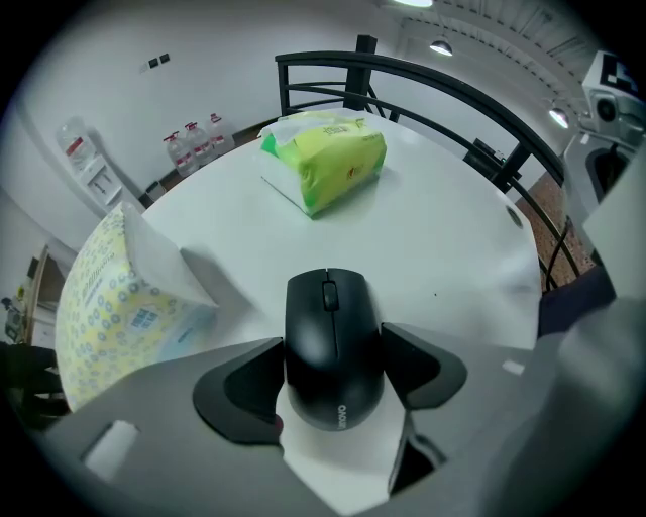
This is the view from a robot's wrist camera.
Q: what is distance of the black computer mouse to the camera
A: About 9.8 cm.
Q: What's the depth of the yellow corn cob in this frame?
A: Yellow corn cob not visible.
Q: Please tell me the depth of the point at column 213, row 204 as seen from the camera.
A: About 15.8 cm.
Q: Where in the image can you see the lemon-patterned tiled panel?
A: Not in the image.
